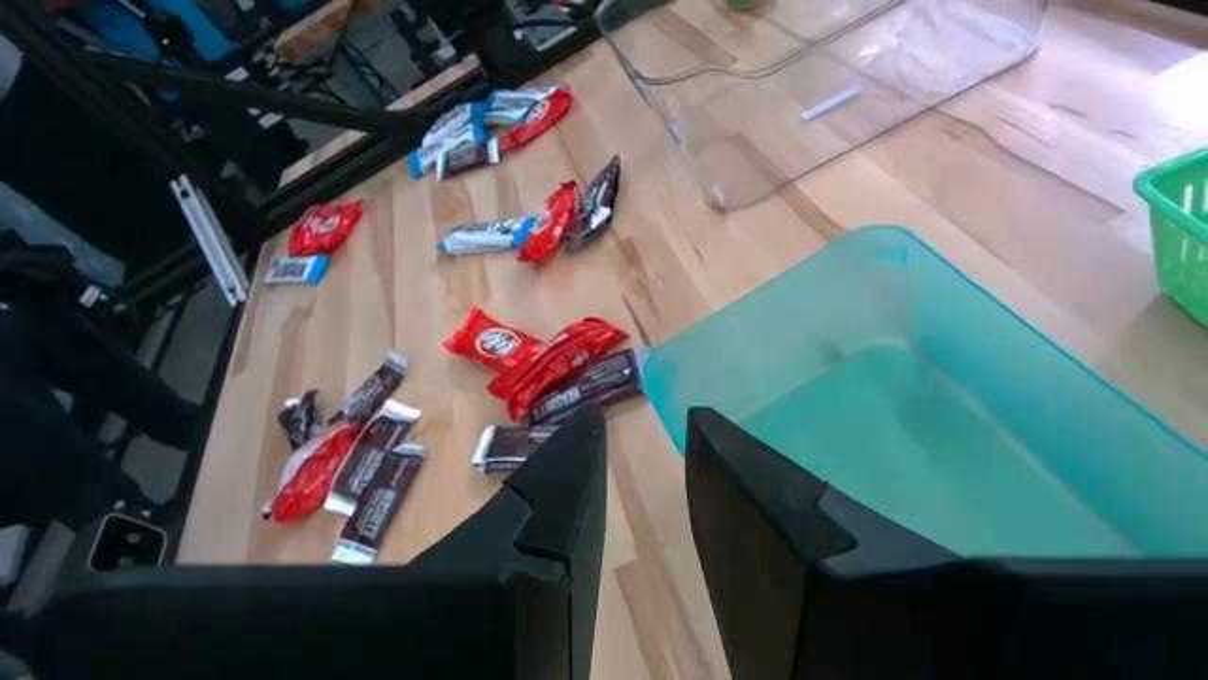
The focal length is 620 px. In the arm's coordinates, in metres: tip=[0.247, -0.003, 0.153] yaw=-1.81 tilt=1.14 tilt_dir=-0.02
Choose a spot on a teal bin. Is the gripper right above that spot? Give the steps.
Teal bin: pixel (874, 367)
Spot straight below the gripper: (826, 666)
Gap right in the image ≈ 0.051 m
Gap up in the image ≈ 0.124 m
Image right, in the arm's axes = (cos(yaw), sin(yaw)) = (cos(-1.81), sin(-1.81)) = (-0.237, -0.972)
Image up, in the arm's axes = (-sin(yaw), cos(yaw)) = (0.972, -0.237)
Move = gap right × image right + gap up × image up = 0.051 × (-0.237, -0.972) + 0.124 × (0.972, -0.237) = (0.108, -0.079) m
Target = tip + move = (0.247, -0.003) + (0.108, -0.079) = (0.355, -0.082) m
Length of the move = √(0.108² + (-0.079)²) = 0.134 m
Lined up (within 0.02 m)? 0.134 ≥ 0.02, so no
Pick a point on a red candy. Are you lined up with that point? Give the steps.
Red candy: pixel (559, 216)
Spot straight below the gripper: (826, 666)
Gap right in the image ≈ -0.118 m
Gap up in the image ≈ 0.313 m
Image right, in the arm's axes = (cos(yaw), sin(yaw)) = (cos(-1.81), sin(-1.81)) = (-0.237, -0.972)
Image up, in the arm's axes = (-sin(yaw), cos(yaw)) = (0.972, -0.237)
Move = gap right × image right + gap up × image up = -0.118 × (-0.237, -0.972) + 0.313 × (0.972, -0.237) = (0.332, 0.041) m
Target = tip + move = (0.247, -0.003) + (0.332, 0.041) = (0.579, 0.038) m
Length of the move = √(0.332² + 0.041²) = 0.335 m
Lined up (within 0.02 m)? 0.335 ≥ 0.02, so no
